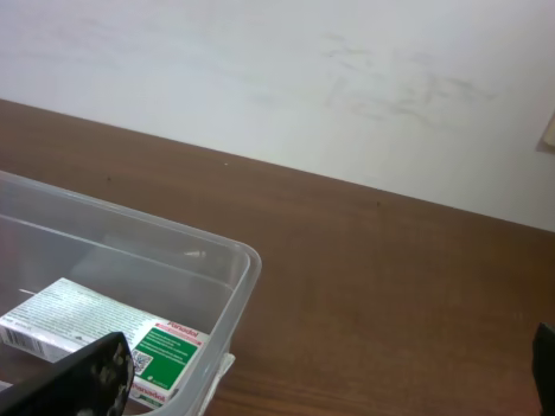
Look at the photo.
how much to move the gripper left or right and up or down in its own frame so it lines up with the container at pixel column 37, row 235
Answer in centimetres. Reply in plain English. The in-plane displacement from the gripper axis to the container at pixel column 37, row 235 amounts to 20.6 cm left and 6.0 cm down.
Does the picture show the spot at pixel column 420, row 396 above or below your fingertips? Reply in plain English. In the picture, the spot at pixel column 420, row 396 is below the fingertips.
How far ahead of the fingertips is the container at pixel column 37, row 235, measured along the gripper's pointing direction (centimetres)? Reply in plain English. To be level with the container at pixel column 37, row 235, the gripper must still advance 17.4 cm.
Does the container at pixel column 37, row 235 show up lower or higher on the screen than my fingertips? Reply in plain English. In the image, the container at pixel column 37, row 235 appears higher than the fingertips.
